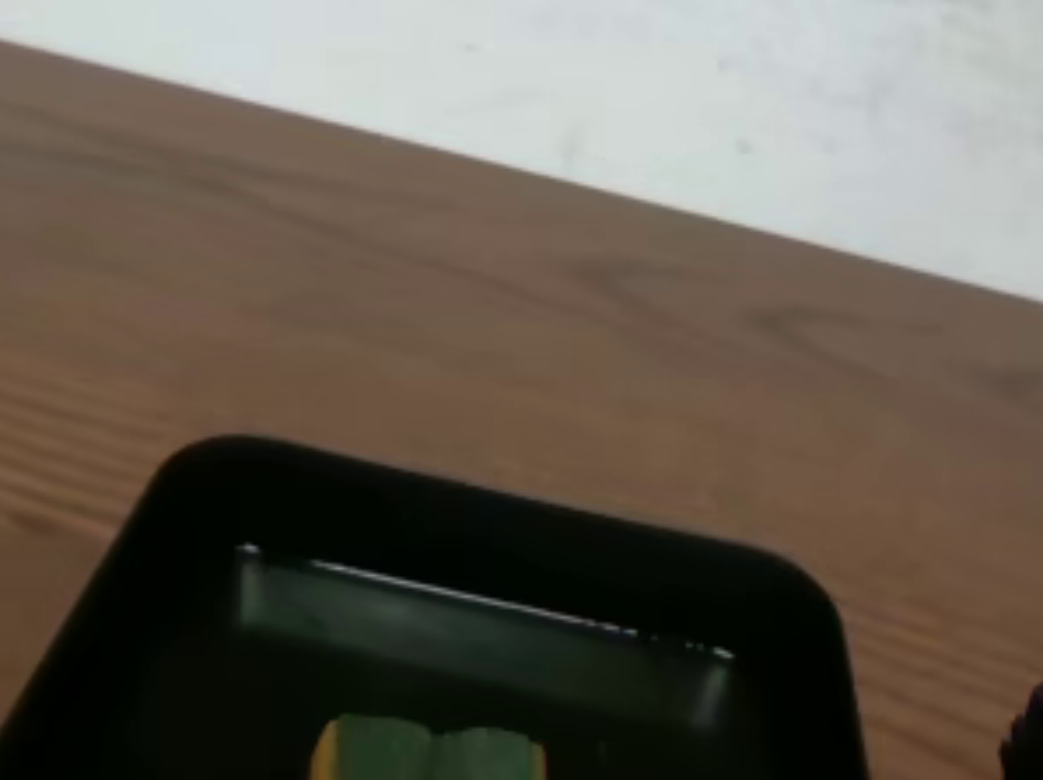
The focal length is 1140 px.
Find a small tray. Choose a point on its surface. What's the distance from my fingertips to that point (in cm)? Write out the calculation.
Where the fingertips would meet: pixel (490, 740), depth ≈ 9.5 cm
Small tray: pixel (320, 585), depth ≈ 33.0 cm
Forward = object depth - fingertip depth = 33.0 - 9.5 = 23.5 cm
Right of the fingertips ≈ -5.2 cm
Down from the fingertips ≈ 3.8 cm
Distance = √(forward² + right² + down²) = √(23.5² + (-5.2)² + 3.8²) = 24.4 cm
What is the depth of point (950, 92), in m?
0.56
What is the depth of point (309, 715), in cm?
29.4
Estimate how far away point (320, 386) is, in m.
0.43
